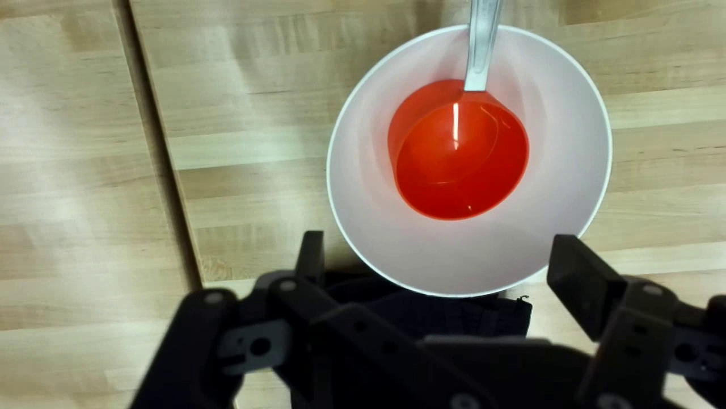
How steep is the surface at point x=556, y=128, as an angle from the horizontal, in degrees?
About 65°

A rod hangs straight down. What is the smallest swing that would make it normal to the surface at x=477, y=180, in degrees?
About 77°

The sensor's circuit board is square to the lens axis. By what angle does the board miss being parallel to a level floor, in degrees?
About 20°

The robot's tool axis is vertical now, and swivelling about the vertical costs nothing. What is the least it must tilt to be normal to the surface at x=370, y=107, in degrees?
About 58°

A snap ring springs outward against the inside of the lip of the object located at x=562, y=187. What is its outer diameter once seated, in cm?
About 16.9 cm

